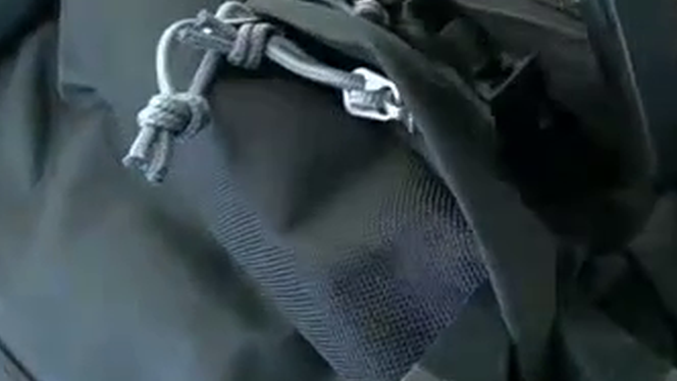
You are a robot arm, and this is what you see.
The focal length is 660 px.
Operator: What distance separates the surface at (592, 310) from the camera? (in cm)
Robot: It's about 8.7 centimetres away.
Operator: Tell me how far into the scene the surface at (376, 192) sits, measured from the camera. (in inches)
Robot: Roughly 5.4 inches from the viewpoint.
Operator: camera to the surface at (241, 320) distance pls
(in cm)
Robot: I'd estimate 18.9 centimetres.
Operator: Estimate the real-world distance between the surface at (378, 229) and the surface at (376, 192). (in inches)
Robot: About 0.4 inches apart.
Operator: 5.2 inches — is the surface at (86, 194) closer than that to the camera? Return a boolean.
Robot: False
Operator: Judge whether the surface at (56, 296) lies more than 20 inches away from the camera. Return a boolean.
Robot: False
